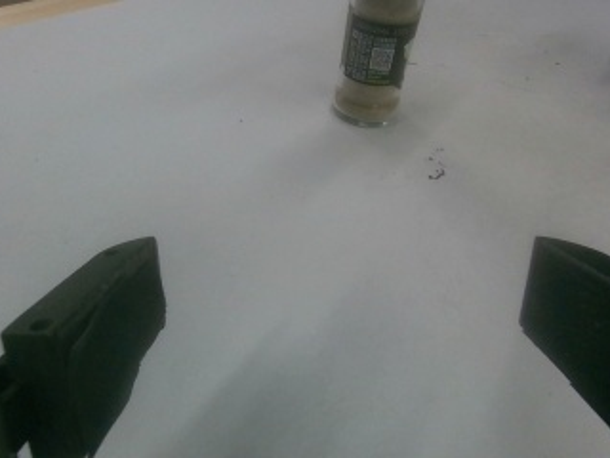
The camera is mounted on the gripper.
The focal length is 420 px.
What's the camera's distance to the jar at (376, 58)?
Options: 21.3 centimeters | 11.1 centimeters
21.3 centimeters
How far is the spot at (216, 363) from the jar at (376, 58)?
Options: 9.6 centimeters | 28.8 centimeters | 16.6 centimeters
16.6 centimeters
From the camera's point of view, is the spot at (345, 380) or the spot at (374, 33) farther away?
Options: the spot at (345, 380) | the spot at (374, 33)
the spot at (374, 33)
From the camera's viewpoint, is the spot at (88, 115) closer in than the spot at (42, 401)?
Options: No | Yes
No
At what distance from the camera does the spot at (338, 174) appear?
Options: 21.5 centimeters | 8.6 centimeters | 34.0 centimeters | 13.6 centimeters
21.5 centimeters
In terms of distance to the camera, which is greater: the spot at (216, 363) or the spot at (73, 130)?
Options: the spot at (73, 130) | the spot at (216, 363)
the spot at (73, 130)
